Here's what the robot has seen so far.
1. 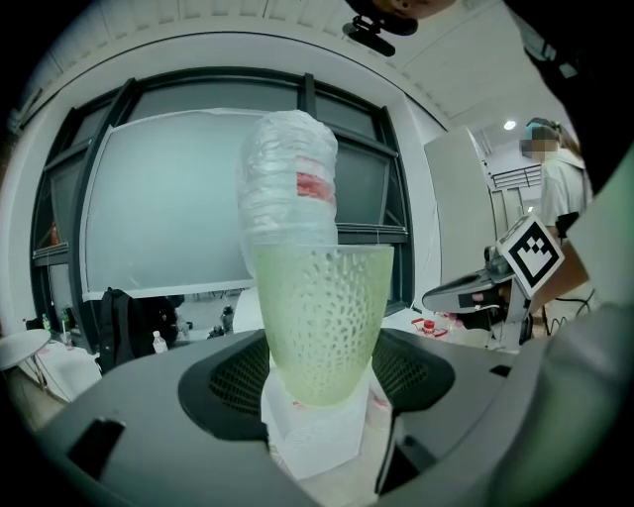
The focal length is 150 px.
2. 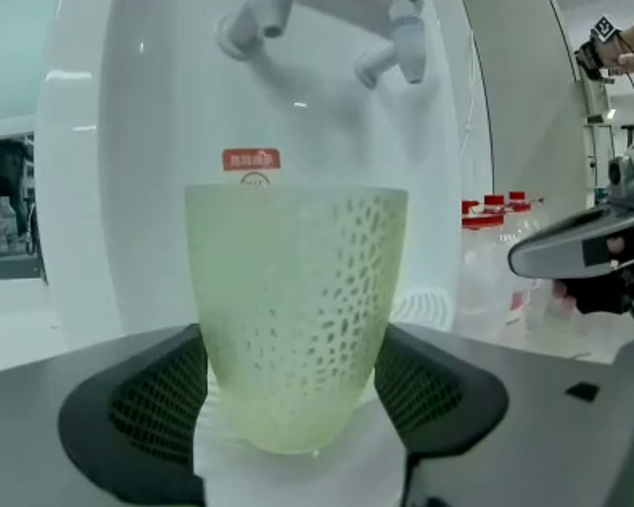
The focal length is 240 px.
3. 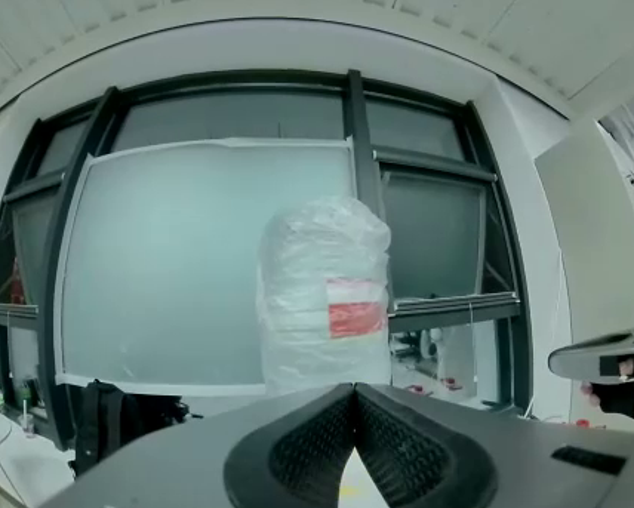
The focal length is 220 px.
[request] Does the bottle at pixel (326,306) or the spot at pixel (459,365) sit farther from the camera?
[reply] The spot at pixel (459,365).
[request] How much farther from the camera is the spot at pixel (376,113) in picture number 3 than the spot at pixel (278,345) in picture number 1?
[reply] 126.2cm.
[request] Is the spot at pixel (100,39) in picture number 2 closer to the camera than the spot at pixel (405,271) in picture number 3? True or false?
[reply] True.
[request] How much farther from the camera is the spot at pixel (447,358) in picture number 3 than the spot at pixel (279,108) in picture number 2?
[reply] 107.0cm.
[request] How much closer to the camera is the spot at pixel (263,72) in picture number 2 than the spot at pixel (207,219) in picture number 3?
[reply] 89.4cm.
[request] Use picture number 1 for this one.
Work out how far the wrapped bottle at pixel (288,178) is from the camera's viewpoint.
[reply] Approximately 28.2cm.
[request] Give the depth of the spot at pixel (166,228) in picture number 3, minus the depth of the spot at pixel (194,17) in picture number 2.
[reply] 90.3cm.
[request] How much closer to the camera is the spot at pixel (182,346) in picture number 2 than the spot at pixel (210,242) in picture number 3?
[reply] 89.5cm.
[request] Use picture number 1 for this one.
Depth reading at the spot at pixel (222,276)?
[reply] Approximately 74.8cm.
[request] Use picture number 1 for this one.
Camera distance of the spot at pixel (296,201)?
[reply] Approximately 28.6cm.
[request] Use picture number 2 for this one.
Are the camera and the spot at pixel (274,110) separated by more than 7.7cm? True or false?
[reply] True.
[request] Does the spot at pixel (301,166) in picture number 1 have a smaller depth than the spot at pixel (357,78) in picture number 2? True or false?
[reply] False.
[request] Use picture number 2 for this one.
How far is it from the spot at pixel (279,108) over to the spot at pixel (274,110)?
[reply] Approximately 0.3cm.
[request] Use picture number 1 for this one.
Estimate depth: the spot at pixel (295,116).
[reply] Approximately 28.4cm.
